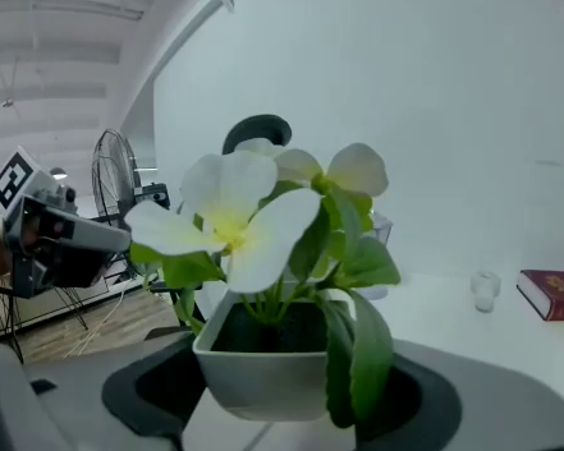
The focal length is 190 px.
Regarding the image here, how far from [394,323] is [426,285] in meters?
0.179

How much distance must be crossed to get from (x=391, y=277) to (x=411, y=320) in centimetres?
29.2

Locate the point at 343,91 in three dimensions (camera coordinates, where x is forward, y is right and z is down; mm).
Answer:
(490, 180, -395)

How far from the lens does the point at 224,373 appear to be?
74 mm

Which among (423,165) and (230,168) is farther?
(423,165)

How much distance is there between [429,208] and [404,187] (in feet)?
0.272

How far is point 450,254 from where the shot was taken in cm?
39.4

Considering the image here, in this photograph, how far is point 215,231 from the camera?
9.2 cm

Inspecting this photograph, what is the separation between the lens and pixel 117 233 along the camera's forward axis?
0.548 feet

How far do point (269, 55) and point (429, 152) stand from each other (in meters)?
0.648

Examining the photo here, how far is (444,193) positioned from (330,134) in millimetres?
352

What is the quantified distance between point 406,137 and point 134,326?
7.089 ft

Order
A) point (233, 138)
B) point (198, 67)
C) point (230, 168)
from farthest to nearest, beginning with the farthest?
point (198, 67) > point (233, 138) > point (230, 168)

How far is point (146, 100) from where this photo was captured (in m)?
1.470

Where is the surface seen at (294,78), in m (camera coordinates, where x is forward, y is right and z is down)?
(0.566, 0.044, -0.499)

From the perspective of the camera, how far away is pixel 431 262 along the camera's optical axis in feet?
1.401

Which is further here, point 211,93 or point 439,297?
point 211,93

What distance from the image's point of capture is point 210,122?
2.791ft

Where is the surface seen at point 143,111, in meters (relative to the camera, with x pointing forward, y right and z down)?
(1.659, -1.489, -1.246)

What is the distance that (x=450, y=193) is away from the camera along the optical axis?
0.379 meters

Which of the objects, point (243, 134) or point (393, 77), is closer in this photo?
point (243, 134)

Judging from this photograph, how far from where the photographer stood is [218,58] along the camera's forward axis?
0.749 meters

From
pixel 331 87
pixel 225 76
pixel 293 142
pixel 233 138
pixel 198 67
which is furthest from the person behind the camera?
pixel 198 67
